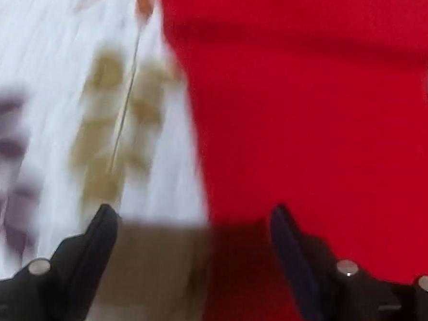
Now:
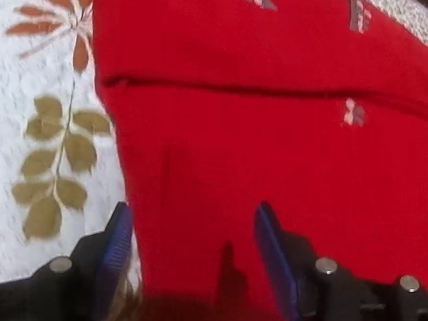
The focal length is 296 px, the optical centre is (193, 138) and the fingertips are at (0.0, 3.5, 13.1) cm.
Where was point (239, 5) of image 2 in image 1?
out of view
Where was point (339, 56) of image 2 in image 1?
[422, 21]
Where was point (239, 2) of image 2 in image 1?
out of view
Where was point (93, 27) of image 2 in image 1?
out of view
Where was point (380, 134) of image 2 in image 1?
out of view
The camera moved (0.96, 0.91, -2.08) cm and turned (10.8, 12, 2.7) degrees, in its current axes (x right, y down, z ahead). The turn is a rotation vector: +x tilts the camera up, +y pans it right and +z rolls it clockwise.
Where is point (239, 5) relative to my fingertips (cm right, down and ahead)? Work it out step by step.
Match in image 1: out of view, so can't triangulate
Depth by eye: about 28.9 cm
Right of the camera: about 4.9 cm
Down from the camera: about -14.2 cm
Offset = (right, down, depth) - fingertips = (4.9, -14.2, 28.9) - (0.0, 3.5, 13.1) = (4.9, -17.7, 15.8) cm
Between the fingers? no
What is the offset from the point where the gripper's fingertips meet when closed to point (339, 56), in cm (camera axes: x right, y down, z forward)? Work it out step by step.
Match in image 1: (422, 21)
Lens distortion: too large to triangulate
Depth by eye: about 28.2 cm
Right of the camera: about 15.8 cm
Down from the camera: about -8.8 cm
Offset = (right, down, depth) - fingertips = (15.8, -8.8, 28.2) - (0.0, 3.5, 13.1) = (15.8, -12.3, 15.1) cm
Between the fingers? no
